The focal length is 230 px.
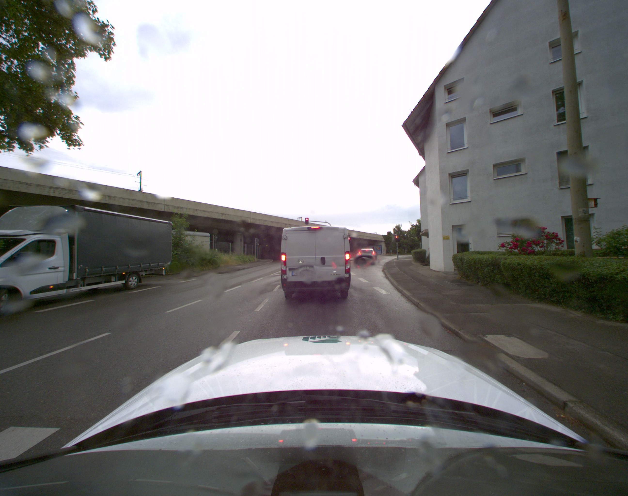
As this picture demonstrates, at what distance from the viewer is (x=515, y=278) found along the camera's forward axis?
6453mm

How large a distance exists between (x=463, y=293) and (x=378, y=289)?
9.06ft

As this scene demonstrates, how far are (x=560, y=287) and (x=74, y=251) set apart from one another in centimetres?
1375

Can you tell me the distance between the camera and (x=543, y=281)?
17.9ft

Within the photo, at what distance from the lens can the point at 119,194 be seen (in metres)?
23.4

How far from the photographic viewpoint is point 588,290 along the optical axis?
175 inches

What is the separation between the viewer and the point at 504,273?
21.8ft

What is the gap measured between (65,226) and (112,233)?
1.53 metres

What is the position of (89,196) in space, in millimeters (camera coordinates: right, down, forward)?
(-21230, -4564, 21777)

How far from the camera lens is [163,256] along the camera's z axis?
12274 mm

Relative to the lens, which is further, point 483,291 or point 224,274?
point 224,274

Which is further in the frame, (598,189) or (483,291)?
(598,189)

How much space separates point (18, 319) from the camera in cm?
662

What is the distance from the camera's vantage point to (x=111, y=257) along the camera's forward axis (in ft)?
30.4

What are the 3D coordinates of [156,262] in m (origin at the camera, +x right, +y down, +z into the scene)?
(-8.02, 0.80, 11.61)

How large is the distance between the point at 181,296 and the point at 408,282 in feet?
28.2

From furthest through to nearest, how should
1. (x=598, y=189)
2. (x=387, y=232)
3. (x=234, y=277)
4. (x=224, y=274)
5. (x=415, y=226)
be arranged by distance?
(x=387, y=232) > (x=415, y=226) > (x=224, y=274) > (x=234, y=277) > (x=598, y=189)

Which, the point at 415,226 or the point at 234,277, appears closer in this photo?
the point at 234,277

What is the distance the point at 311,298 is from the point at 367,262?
63.5 ft

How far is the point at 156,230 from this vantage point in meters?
11.7

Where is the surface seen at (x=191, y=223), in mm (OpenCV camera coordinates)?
(-16849, -2997, 31225)

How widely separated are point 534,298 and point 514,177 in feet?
24.5

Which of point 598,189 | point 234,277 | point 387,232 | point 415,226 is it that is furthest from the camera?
point 387,232
